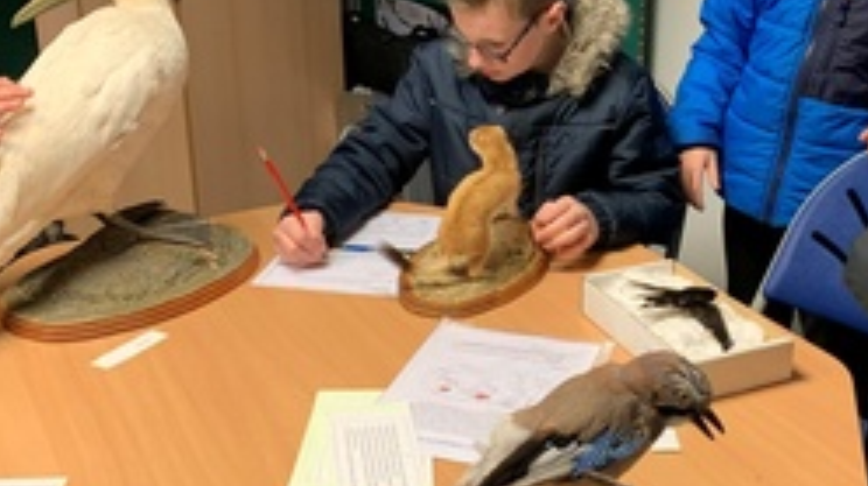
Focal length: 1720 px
Camera distance of the boy wearing glasses?
A) 2.3 meters B) 1.6 meters
A

Camera distance of the worksheet paper at 481,382?
A) 3.0 meters B) 1.9 meters
B

Camera distance of point 197,379?
A) 1.9 meters B) 0.9 meters C) 0.4 meters
A

Camera distance of point 222,344?
A) 13.0 meters B) 3.7 meters C) 2.0 meters D) 7.0 meters
C

Camera distance of point 572,463?
A) 1.5 meters B) 8.2 meters C) 4.6 meters D) 2.6 meters
A

